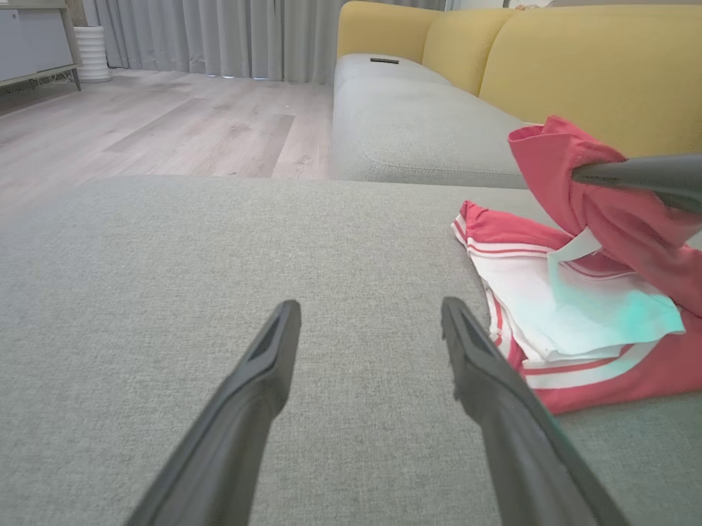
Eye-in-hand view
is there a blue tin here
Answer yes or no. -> no
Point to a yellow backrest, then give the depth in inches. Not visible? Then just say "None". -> (632, 66), 29.2 in
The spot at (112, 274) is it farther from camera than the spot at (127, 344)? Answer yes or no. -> yes
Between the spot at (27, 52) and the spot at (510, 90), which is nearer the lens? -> spot at (510, 90)
